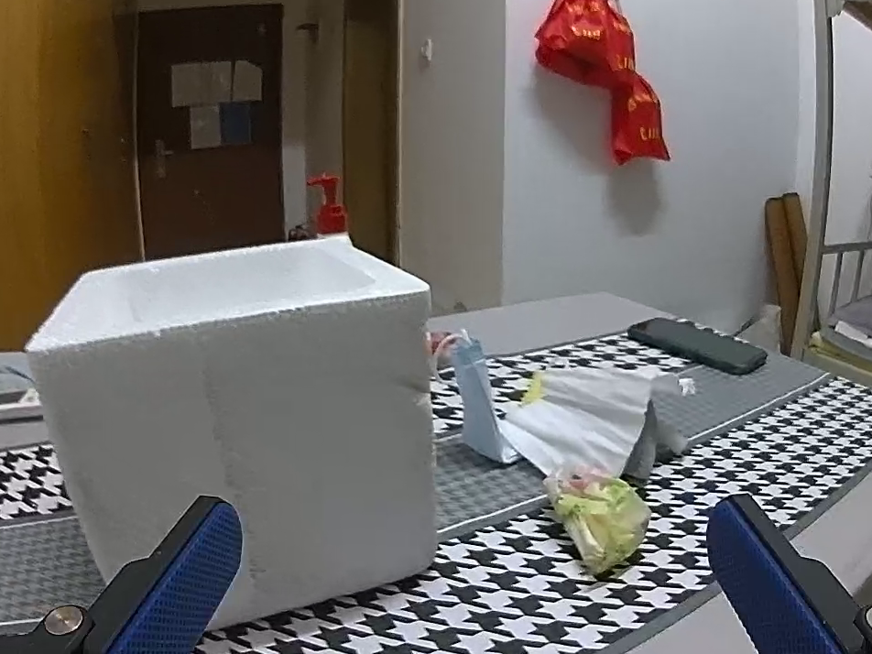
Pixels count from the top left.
> Is the gripper opening of 3 cm wide enough to fit around the green-yellow crumpled bag at (x=600, y=511)?
Nope
> Reply with right or left: which side of the white foam box at (x=237, y=420) is the green-yellow crumpled bag at (x=600, y=511) on in the image?
Right
> To reach the light blue pouch in this image, which way should the green-yellow crumpled bag at (x=600, y=511) go vertically?
Up
